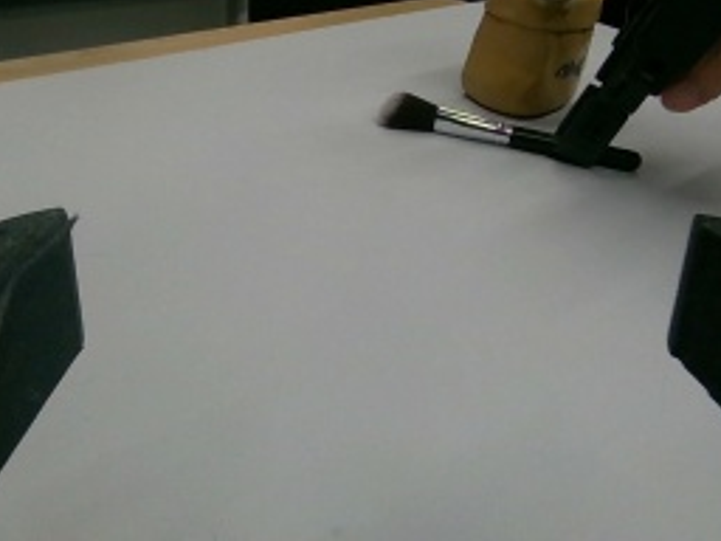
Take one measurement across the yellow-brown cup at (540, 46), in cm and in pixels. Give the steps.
Actual size ~ 7.1 cm
Edge pixels: (479, 26), (583, 61)
Size in the image = sqrt((583 - 479)**2 + (61 - 26)**2) = 110 px
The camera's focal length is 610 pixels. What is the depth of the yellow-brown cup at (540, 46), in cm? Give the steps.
Depth = focal length * actual size / size in the image = 610 * 7.1 / 110 = 39.4 cm
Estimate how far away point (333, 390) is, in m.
0.207
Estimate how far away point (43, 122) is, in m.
0.362
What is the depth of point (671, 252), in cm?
29.0
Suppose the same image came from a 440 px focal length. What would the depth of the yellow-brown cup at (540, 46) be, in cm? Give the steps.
Depth = focal length * actual size / size in the image = 440 * 7.1 / 110 = 28.4 cm
